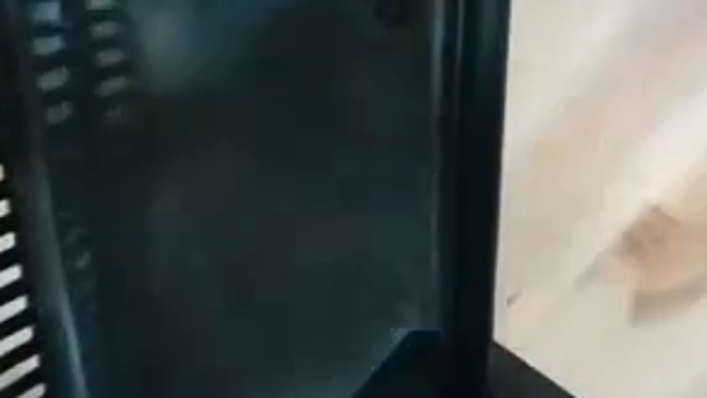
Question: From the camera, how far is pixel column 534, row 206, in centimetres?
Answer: 23.4

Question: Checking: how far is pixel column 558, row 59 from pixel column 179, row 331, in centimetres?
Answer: 12.6

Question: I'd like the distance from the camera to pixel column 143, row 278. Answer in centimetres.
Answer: 19.1

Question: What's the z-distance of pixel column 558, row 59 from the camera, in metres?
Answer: 0.218

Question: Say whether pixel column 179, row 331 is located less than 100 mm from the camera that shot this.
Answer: nope

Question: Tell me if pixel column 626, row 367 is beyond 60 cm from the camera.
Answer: nope

